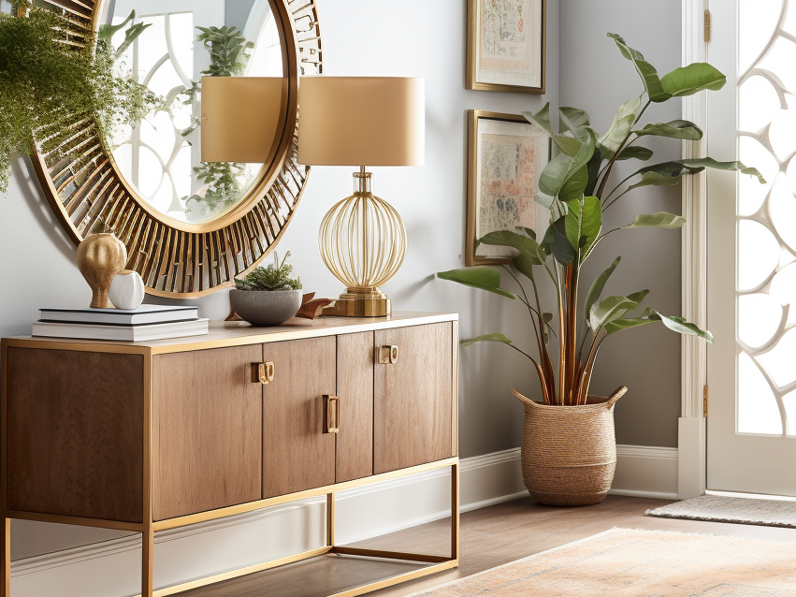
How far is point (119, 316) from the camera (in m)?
3.46
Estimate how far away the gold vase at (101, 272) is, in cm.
356.4
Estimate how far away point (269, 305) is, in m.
3.90
